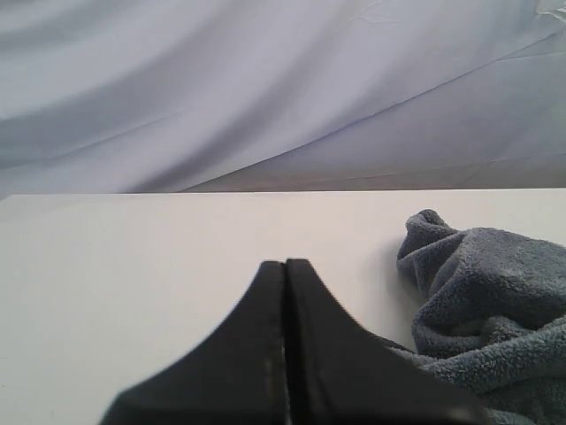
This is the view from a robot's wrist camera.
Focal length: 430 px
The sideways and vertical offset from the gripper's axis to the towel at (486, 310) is 14.4 centimeters right and 11.5 centimeters down.
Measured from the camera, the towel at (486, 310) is 31.2 centimeters away.
